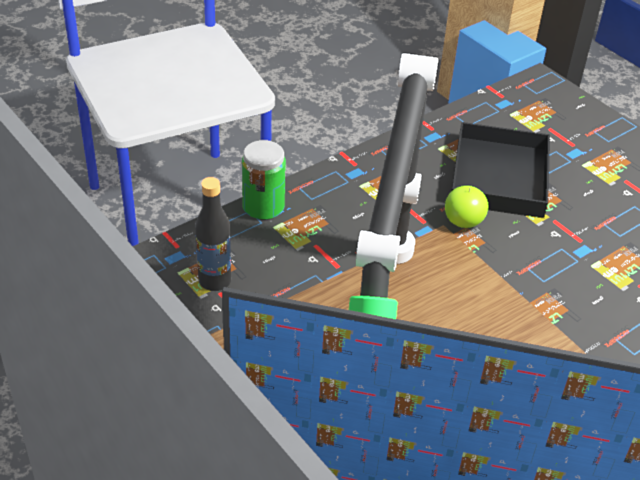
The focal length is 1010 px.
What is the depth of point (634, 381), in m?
1.162
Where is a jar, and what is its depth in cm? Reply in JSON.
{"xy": [263, 179], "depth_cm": 190.0}
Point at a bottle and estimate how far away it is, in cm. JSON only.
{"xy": [213, 239], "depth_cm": 174.4}
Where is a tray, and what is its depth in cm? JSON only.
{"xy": [505, 167], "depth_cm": 212.1}
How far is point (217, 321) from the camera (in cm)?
178.0
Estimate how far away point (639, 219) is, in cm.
202.3
